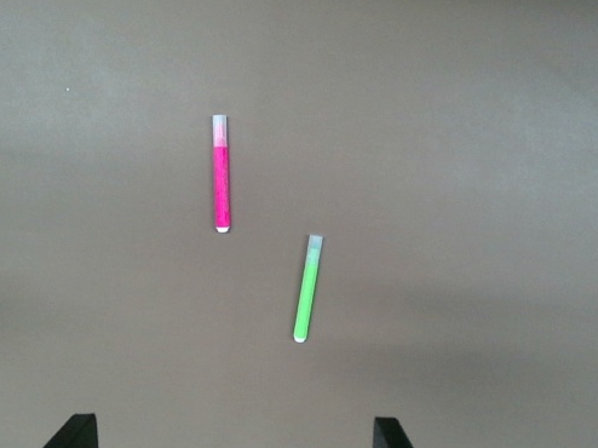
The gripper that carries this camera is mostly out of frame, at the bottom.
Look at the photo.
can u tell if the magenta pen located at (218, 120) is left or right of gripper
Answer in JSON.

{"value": "left"}

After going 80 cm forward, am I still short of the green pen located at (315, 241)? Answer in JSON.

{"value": false}

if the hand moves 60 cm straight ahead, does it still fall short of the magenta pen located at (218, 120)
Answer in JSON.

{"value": false}

